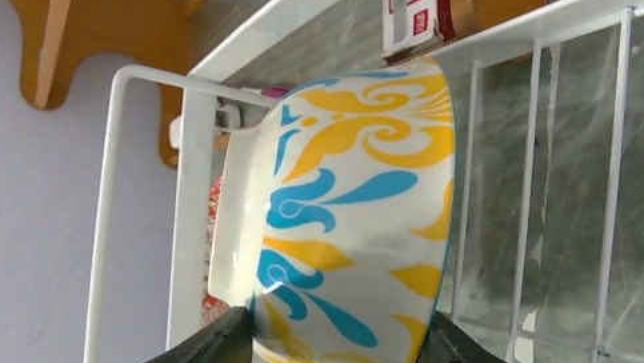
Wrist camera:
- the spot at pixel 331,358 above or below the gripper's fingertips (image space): below
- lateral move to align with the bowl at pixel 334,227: left 0.2 centimetres
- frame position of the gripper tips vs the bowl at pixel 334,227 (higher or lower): lower
